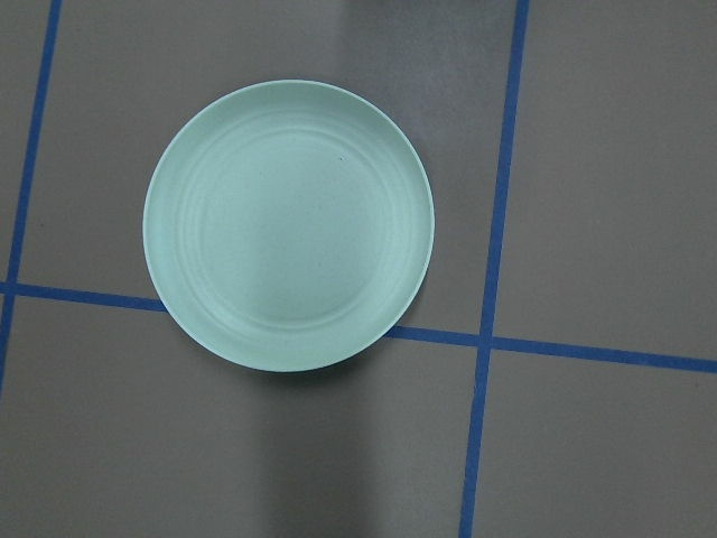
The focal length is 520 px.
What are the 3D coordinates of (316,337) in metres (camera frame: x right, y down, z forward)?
(-0.033, 0.055, 0.403)

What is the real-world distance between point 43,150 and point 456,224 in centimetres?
34.3

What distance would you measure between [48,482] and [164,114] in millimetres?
316

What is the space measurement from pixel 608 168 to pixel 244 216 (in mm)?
286

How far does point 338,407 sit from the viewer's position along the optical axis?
410mm

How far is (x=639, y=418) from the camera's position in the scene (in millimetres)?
397

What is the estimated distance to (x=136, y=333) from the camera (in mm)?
420

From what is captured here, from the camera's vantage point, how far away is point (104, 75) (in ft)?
1.385

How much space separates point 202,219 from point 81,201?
0.105 metres

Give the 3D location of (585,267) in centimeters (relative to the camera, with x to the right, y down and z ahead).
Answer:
(17.5, 0.0, 39.9)

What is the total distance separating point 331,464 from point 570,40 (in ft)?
1.252

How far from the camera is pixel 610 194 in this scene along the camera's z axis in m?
0.399

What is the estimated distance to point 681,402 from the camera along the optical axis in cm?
39.4

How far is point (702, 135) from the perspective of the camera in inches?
15.54

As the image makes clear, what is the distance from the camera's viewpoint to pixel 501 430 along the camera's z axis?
403mm

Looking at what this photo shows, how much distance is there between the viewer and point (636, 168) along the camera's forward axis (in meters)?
0.398

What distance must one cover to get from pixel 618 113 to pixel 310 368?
1.012 ft

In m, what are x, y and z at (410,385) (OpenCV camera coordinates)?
(0.041, 0.093, 0.407)
